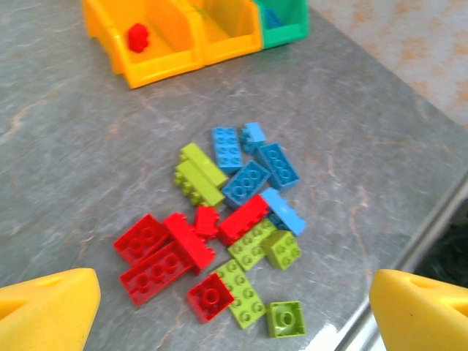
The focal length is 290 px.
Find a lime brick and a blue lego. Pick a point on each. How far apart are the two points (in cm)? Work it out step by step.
Lime brick: pixel (247, 251), depth ≈ 32.2 cm
Blue lego: pixel (249, 179), depth ≈ 36.2 cm
Gap in the image plane ≈ 8.1 cm
Depth gap = 36.2 - 32.2 = 4.0 cm
Total distance = √(gap in the image plane² + depth gap²) = √(8.1² + 4.0²) = 9.0 cm
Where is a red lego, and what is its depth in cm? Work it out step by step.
Location: (208, 297)
Edges: (198, 284), (219, 313)
Apparent size = √((219 - 198)² + (313 - 284)²) = 36 px
True size ≈ 3.2 cm
Distance = focal length · true size / apparent size = 290 · 3.2 / 36 = 25.8 cm
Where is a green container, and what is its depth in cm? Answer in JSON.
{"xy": [288, 14], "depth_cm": 55.6}
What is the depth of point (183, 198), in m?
0.348
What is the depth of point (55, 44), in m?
0.429
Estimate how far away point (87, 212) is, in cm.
31.4
